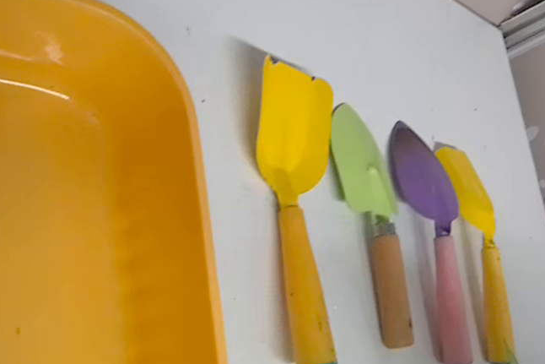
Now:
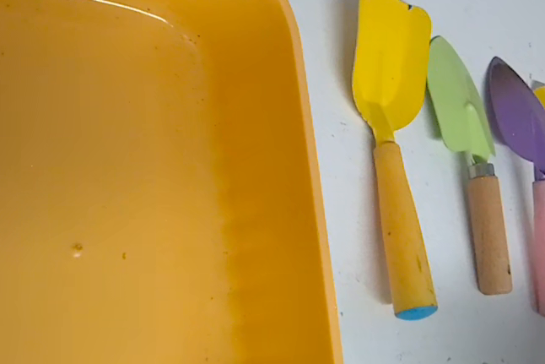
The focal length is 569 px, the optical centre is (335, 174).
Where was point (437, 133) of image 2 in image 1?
[340, 195]
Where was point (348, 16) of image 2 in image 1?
[252, 88]
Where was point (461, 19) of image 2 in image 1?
[363, 88]
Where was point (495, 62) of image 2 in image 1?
[398, 126]
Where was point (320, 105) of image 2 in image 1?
[220, 176]
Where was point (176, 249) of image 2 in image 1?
[73, 320]
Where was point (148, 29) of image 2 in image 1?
[49, 106]
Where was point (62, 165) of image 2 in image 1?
out of view
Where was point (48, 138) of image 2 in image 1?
out of view
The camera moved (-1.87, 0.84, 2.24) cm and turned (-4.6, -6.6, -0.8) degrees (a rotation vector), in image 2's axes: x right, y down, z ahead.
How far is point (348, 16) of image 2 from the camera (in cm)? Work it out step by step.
Match in image 1: (252, 88)
Lens distortion: small, but non-square pixels can throw off triangulation
Depth by eye: about 38.5 cm
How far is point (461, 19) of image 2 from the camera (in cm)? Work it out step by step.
Match in image 1: (363, 88)
Lens distortion: small, but non-square pixels can throw off triangulation
Depth by eye: about 48.3 cm
